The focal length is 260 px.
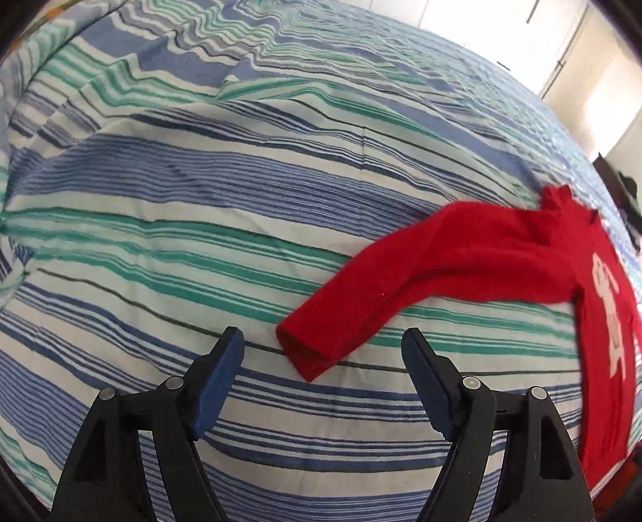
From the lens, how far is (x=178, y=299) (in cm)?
12.6

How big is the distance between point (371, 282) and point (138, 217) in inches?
6.39

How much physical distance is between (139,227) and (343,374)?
161mm

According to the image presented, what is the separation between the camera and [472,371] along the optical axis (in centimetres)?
13.2

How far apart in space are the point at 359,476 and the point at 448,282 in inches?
5.13

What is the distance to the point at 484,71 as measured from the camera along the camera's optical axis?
24.75 inches

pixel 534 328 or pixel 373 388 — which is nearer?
pixel 373 388

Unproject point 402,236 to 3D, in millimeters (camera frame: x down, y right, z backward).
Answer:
(-16, 53, -160)

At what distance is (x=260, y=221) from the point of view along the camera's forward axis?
155mm

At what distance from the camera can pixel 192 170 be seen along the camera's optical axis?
0.164 metres

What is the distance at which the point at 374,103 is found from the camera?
8.40 inches

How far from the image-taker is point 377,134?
21.7 centimetres

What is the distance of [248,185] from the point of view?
16.6cm

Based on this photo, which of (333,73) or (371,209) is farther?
(333,73)

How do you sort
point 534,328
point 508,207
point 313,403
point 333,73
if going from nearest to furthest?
point 313,403
point 534,328
point 508,207
point 333,73

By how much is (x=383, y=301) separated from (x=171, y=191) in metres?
0.160

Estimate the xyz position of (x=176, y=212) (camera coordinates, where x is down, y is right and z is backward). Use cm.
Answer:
(-3.3, -9.7, -15.0)

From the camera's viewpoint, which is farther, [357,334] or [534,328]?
[534,328]

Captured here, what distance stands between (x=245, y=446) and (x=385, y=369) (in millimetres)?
84

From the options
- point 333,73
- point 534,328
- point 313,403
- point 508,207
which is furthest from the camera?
point 333,73

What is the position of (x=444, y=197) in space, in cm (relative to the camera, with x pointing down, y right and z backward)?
(-5.5, 10.7, -19.8)

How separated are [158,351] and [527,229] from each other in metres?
0.319

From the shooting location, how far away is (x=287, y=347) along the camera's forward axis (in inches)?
4.77
